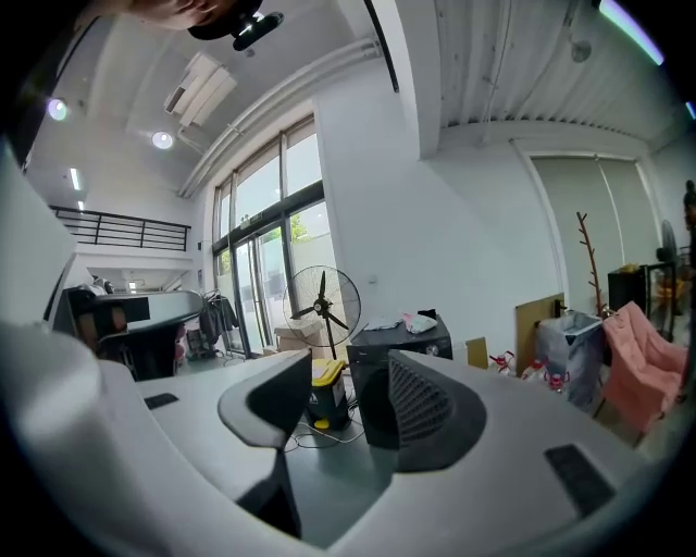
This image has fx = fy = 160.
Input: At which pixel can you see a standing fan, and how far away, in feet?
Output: (321, 306), 5.6 feet
